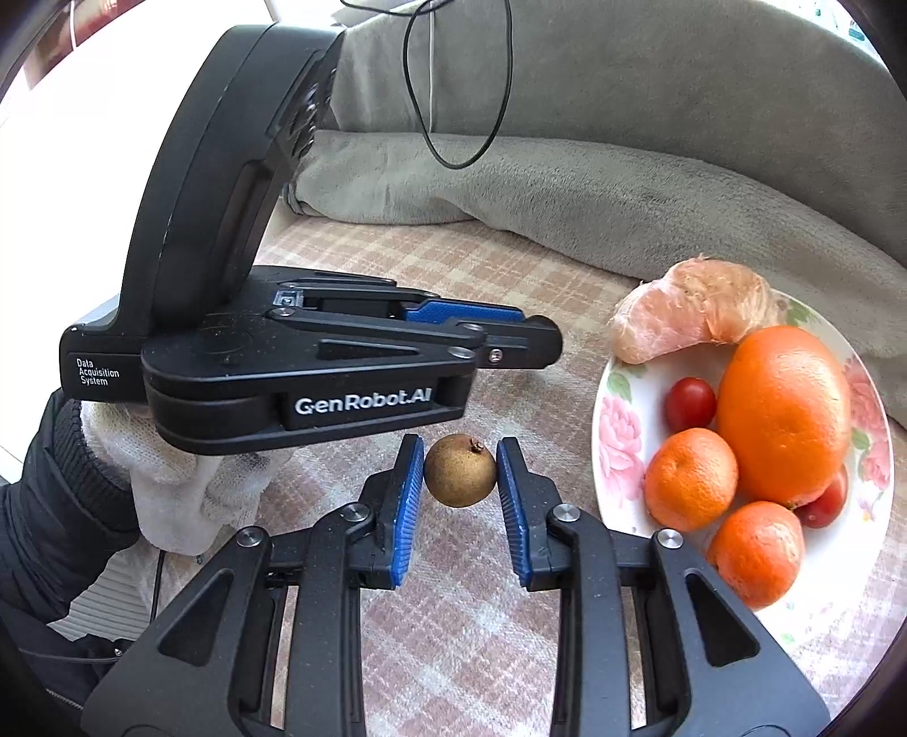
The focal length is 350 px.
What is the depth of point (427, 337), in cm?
9.9
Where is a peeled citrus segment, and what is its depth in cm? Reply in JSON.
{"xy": [692, 309], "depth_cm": 12.0}
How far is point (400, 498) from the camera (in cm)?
8.6
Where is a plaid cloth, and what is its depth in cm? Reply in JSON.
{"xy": [443, 641], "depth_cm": 11.2}
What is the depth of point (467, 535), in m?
0.142
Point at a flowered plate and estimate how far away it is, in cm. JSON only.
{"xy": [618, 448], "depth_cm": 12.1}
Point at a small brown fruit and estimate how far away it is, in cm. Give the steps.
Position in the image: (460, 471)
Edge pixels: (460, 433), (460, 508)
Span in the image = 508 − 433 = 75 px
Real span ≈ 2.6 cm
Depth = focal length × real span / span in the image = 350 × 2.6 / 75 = 12.1 cm
